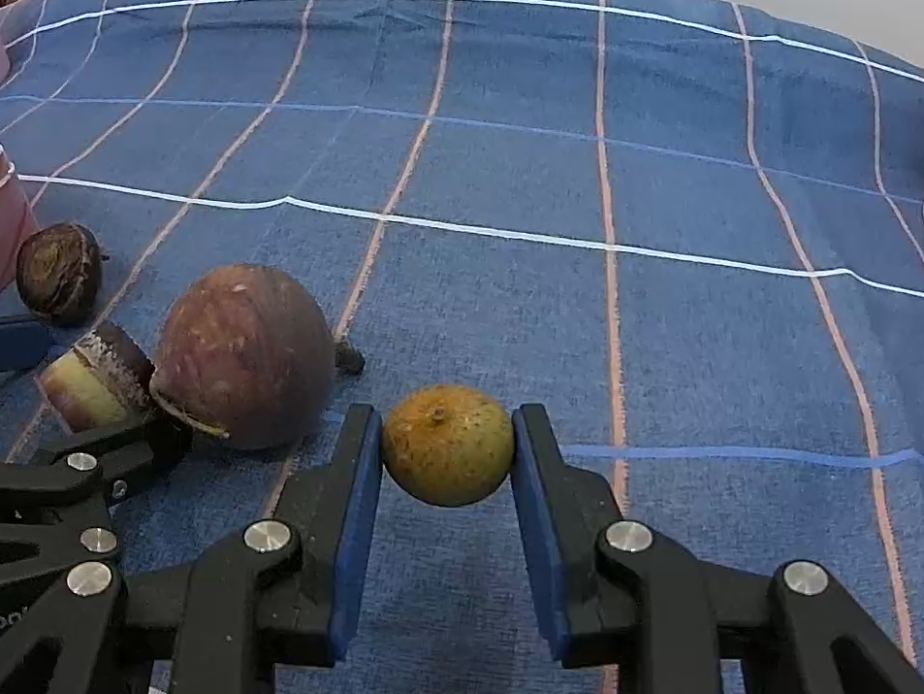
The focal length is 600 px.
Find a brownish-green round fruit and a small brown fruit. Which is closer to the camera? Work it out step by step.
Brownish-green round fruit: at (446, 442), depth ≈ 10.6 cm
Small brown fruit: at (96, 385), depth ≈ 13.6 cm
Compare the depths: 10.6 < 13.6
Answer: brownish-green round fruit
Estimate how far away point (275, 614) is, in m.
0.064
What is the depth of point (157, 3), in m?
0.360
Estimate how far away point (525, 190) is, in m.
0.255
